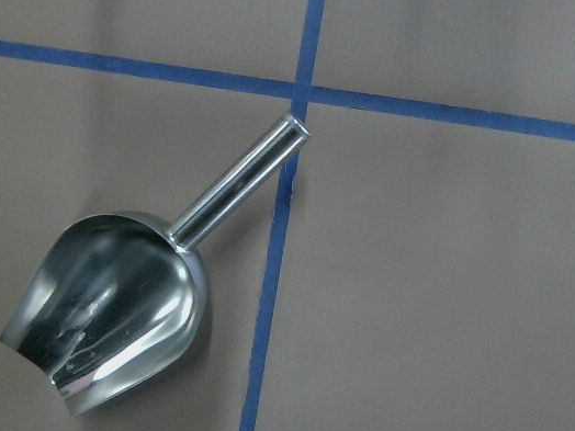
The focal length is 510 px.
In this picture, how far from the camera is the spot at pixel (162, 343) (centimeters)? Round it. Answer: Estimated at 31 cm.
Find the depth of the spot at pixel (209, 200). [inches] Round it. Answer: I'd estimate 11 in.
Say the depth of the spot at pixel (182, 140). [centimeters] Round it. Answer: Depth: 32 cm.
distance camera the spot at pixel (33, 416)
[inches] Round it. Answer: Around 13 in.
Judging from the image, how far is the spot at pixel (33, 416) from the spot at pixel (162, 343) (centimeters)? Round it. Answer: I'd say 12 cm.
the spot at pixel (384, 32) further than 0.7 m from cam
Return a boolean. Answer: false
